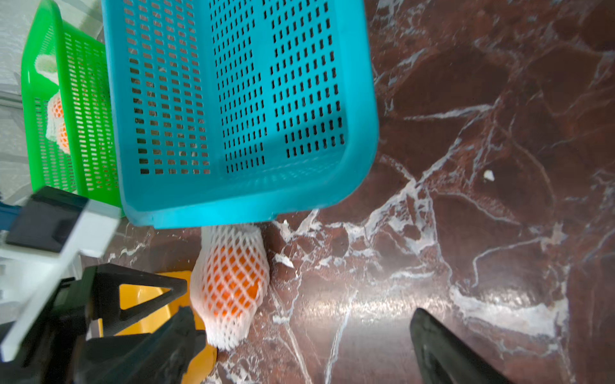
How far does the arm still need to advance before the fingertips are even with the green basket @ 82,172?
About 9.1 inches.
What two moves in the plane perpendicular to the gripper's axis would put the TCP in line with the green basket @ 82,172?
Left by 12.7 inches / down by 1.1 inches.
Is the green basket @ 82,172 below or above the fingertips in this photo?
Above.
